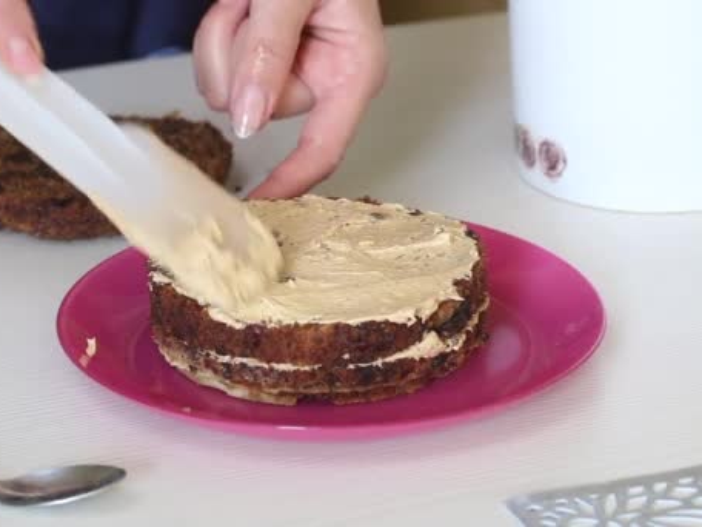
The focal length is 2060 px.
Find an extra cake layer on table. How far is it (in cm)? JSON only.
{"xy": [45, 193], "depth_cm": 113.7}
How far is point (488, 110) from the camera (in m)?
1.321
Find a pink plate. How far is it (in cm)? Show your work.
Pixel: (487, 382)
Edge pixels: (71, 359), (598, 341)
Span in the image = sqrt((598 - 71)^2 + (359 - 341)^2) = 527 px
Actual span ≈ 25.0 cm
Distance from the camera = focal length * actual span / span in the image = 2060 * 25.0 / 527 = 97.7 cm
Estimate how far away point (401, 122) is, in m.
1.307
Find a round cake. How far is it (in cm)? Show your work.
Pixel: (334, 307)
Edge pixels: (159, 347), (482, 276)
Span in the image = sqrt((482 - 159)^2 + (347 - 276)^2) = 331 px
Actual span ≈ 15.1 cm
Distance from the camera = focal length * actual span / span in the image = 2060 * 15.1 / 331 = 94.0 cm
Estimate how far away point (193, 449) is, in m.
0.916
